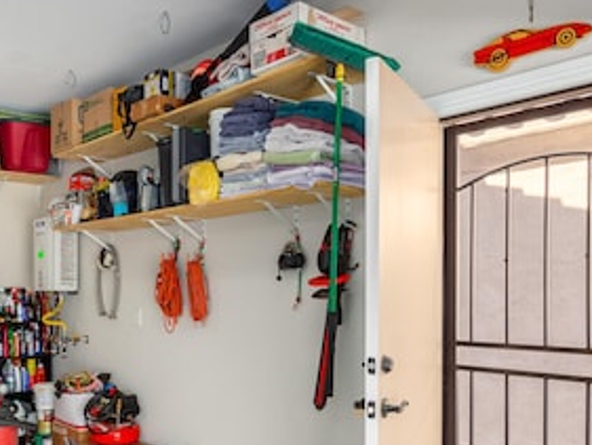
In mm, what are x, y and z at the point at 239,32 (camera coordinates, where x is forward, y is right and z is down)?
(3325, -308, -934)

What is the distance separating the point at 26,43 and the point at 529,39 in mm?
2483

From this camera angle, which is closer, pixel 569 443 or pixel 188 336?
pixel 188 336

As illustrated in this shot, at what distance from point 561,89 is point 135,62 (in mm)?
2374

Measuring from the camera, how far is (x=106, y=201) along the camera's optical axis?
12.8 ft

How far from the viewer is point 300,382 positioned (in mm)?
3221

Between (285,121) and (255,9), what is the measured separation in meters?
0.81

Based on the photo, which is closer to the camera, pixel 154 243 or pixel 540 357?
pixel 154 243

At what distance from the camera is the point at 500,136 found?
438 centimetres

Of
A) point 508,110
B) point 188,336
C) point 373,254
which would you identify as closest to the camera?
point 373,254

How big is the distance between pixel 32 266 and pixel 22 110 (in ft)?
4.14

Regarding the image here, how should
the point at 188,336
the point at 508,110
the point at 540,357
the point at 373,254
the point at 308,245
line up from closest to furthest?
the point at 373,254 → the point at 508,110 → the point at 308,245 → the point at 188,336 → the point at 540,357

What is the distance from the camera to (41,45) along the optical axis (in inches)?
138

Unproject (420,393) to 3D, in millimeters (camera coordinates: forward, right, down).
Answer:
(2435, 444, 637)

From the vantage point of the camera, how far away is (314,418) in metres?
3.14

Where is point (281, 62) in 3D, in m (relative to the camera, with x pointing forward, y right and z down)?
(2.80, -0.08, -0.66)

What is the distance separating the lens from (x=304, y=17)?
8.95 feet

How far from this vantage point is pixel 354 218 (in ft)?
9.99

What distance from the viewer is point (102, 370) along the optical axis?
4.45 m

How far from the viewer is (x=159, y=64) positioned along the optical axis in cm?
395

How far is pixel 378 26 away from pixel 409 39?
0.18 m

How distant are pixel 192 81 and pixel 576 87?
173 centimetres

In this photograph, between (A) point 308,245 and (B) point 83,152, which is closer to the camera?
(A) point 308,245
